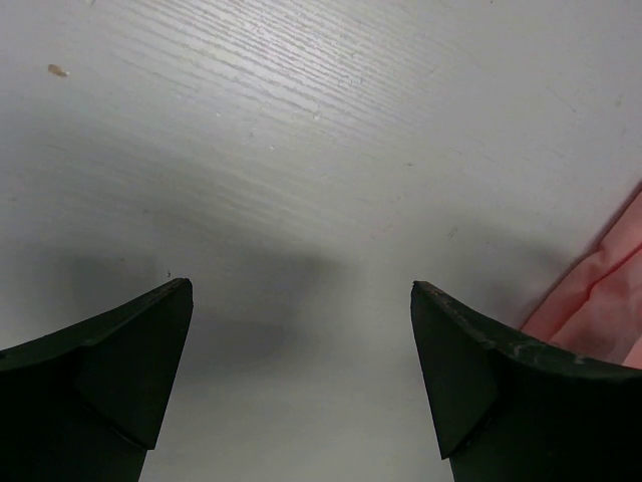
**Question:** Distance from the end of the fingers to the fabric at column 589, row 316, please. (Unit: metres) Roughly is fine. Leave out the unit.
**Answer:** 0.20

